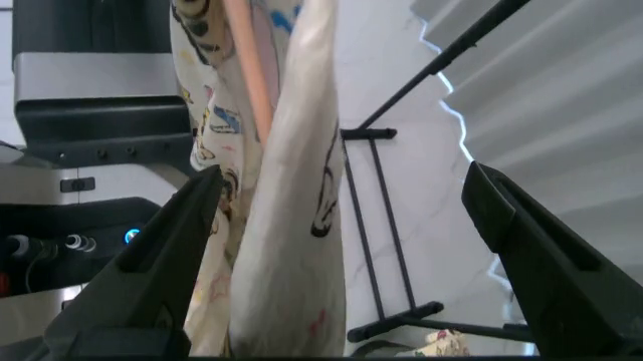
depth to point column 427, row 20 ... 1616 mm
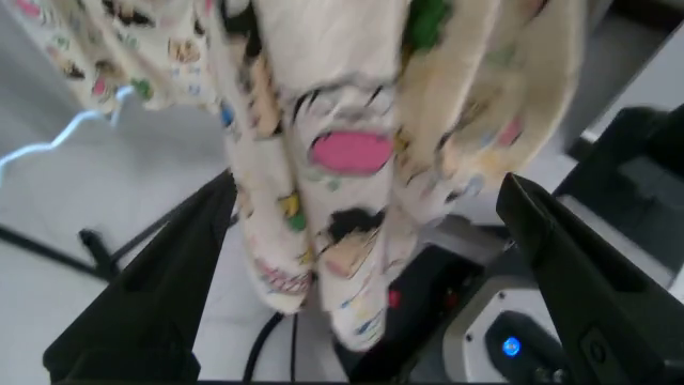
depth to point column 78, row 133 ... 1109 mm
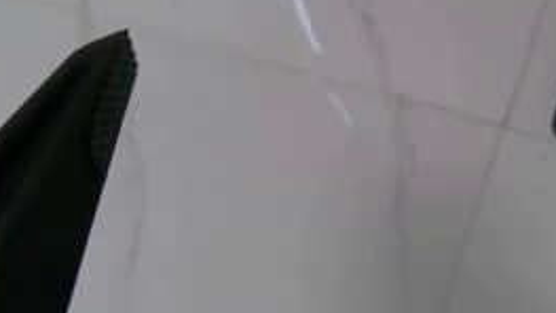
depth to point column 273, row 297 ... 781 mm
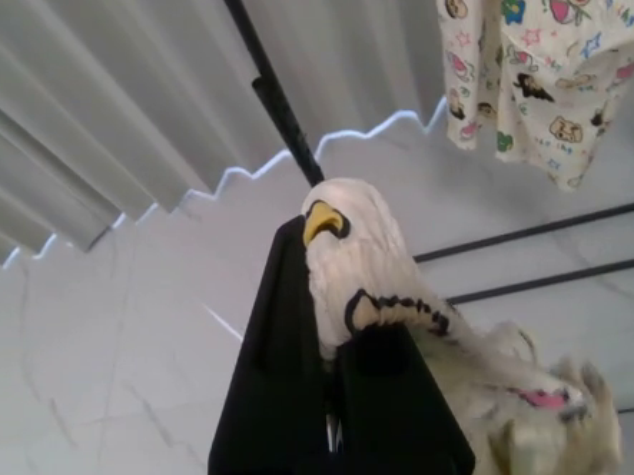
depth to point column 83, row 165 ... 1481 mm
